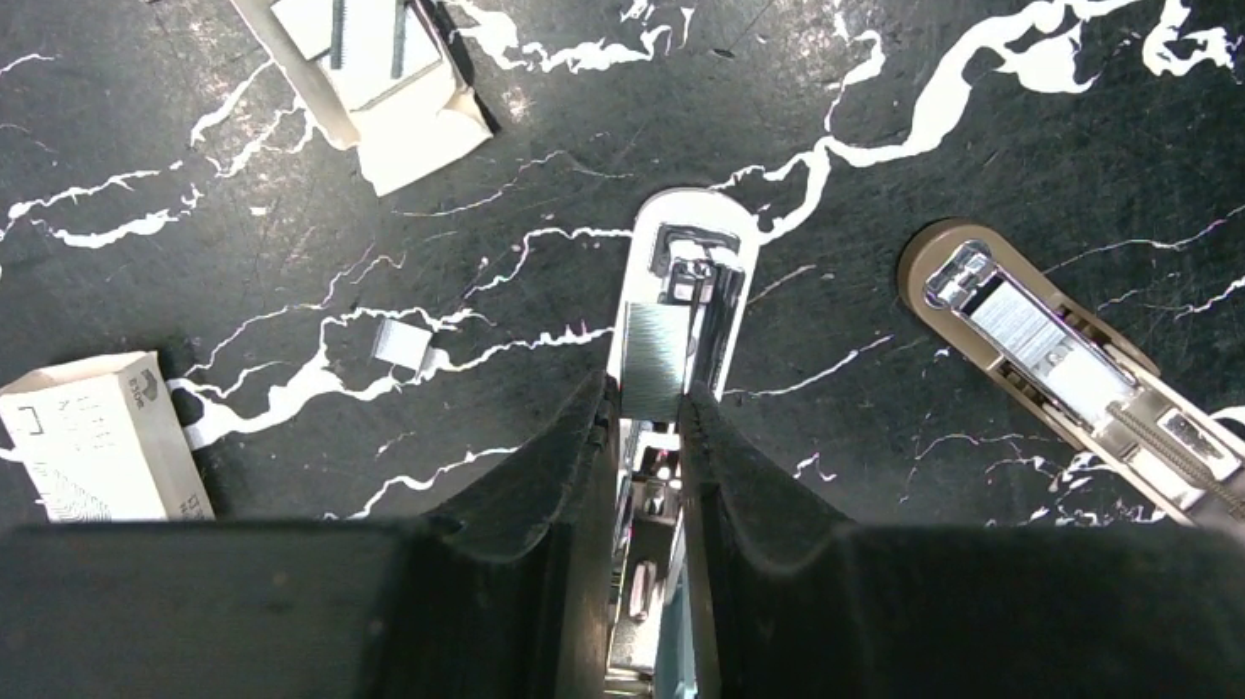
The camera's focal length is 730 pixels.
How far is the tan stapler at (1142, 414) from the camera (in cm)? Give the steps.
Actual span ≈ 2.2 cm
Opposite edges: (1105, 461), (1165, 386)
Span in the image = √((1165 - 1105)² + (461 - 386)²) = 96 px
Depth = focal length × actual span / span in the image = 730 × 2.2 / 96 = 16.7 cm
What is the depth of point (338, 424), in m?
0.189
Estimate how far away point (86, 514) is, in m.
0.169
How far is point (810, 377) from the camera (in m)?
0.194
